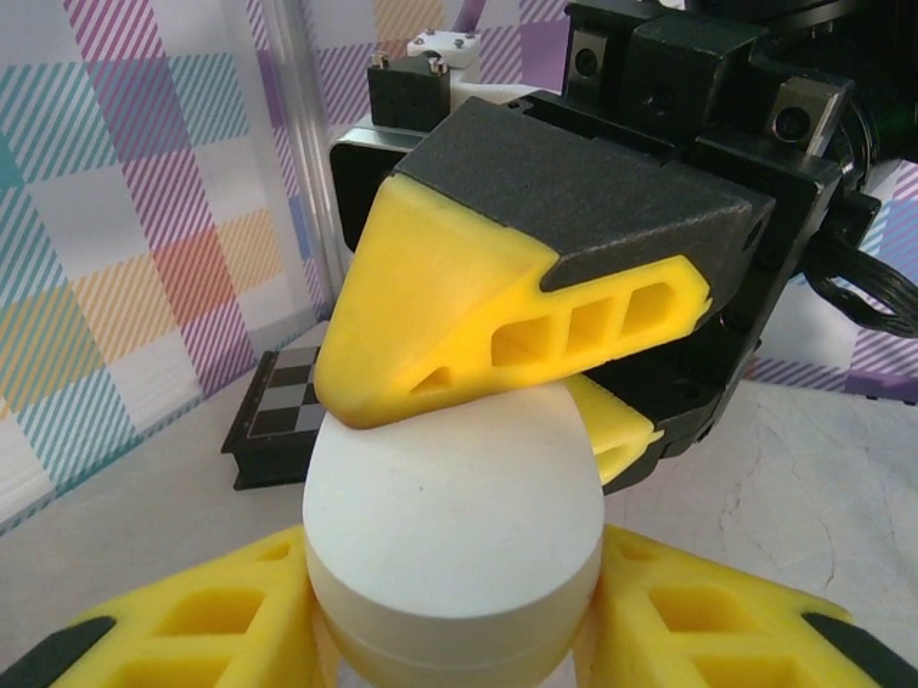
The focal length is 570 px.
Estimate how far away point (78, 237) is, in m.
0.511
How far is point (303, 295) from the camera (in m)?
0.795
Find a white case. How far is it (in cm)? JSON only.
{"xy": [452, 502], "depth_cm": 6.8}
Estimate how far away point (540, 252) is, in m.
0.075
